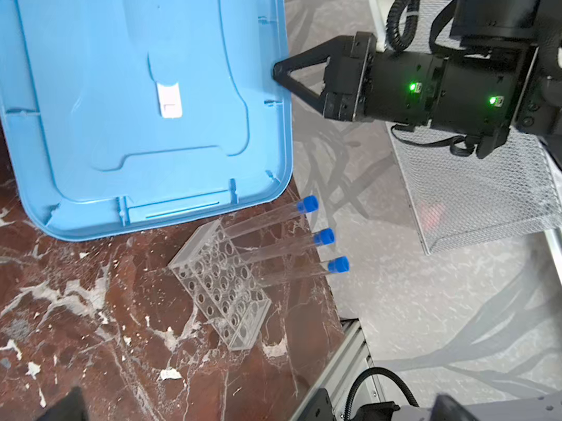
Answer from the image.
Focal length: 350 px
Suppose the gripper grabbed at its current spot and missed the blue lid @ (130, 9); from the camera's view, was the blue lid to the right or left of the miss? Left.
Cutting the print down the middle and keeping only the right piece, would you still have most of the blue lid? No.
